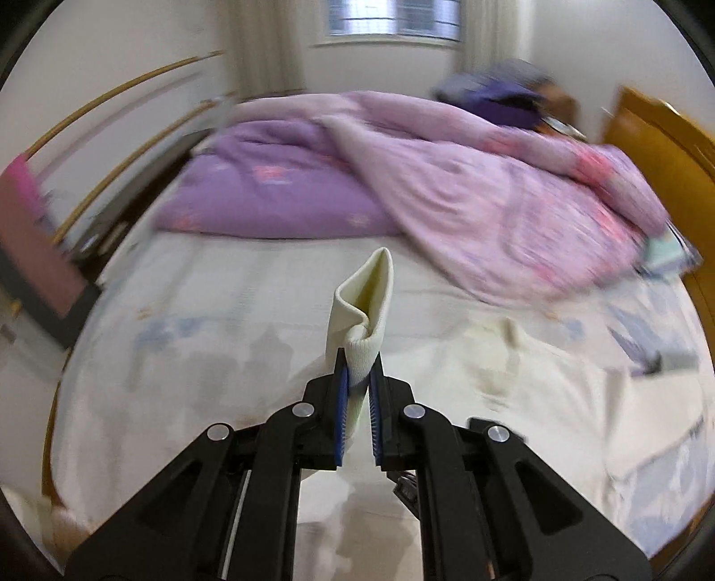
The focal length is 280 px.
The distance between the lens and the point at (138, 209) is 45 inches.
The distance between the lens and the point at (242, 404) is 15 inches.
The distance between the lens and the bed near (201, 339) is 18 inches.
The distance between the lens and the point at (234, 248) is 24 inches.
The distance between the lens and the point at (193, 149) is 59 inches.
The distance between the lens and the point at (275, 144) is 31 inches.
